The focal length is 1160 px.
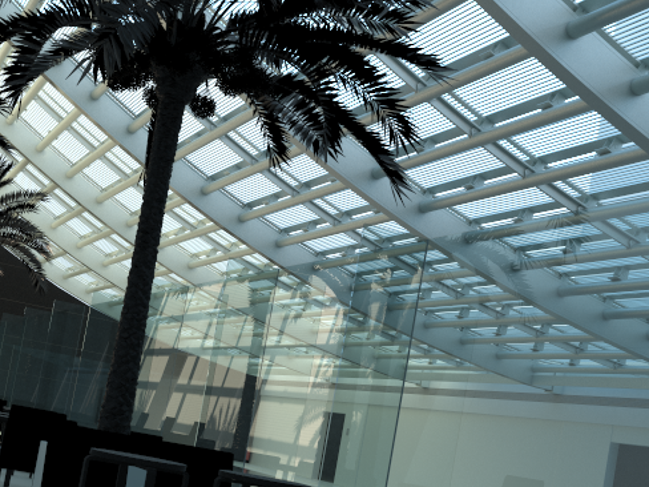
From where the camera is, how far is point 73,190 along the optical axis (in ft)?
93.7

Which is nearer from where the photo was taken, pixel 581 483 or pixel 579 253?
pixel 581 483

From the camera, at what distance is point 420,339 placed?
26.6 feet

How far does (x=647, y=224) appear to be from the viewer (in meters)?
6.20

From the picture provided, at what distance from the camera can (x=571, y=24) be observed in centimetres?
1239

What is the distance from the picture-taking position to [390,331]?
8.17 m

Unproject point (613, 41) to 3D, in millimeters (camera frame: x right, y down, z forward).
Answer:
(3030, -2097, 12817)

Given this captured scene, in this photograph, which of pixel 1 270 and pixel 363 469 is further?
pixel 1 270

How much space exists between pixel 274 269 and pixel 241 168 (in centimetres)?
1155

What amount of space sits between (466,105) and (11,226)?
55.2 feet

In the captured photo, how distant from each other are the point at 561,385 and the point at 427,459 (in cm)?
143

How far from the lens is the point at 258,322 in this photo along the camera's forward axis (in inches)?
425

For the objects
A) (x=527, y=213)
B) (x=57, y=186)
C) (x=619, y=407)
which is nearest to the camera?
(x=619, y=407)

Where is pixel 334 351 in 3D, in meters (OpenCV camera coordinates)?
(0.08, 0.88, 9.36)

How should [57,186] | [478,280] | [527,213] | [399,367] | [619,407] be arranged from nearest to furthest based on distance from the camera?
[619,407] < [478,280] < [399,367] < [527,213] < [57,186]

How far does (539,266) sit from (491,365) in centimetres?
68

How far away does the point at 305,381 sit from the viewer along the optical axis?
9765 mm

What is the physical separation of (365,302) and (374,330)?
21 centimetres

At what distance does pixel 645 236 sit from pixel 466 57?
28.8 ft

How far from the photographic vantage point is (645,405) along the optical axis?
585 cm

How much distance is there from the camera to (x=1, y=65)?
25.2 metres

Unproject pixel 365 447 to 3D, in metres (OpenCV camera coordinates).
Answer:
(0.28, 1.42, 8.01)

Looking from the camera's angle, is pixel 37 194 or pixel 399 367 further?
pixel 37 194
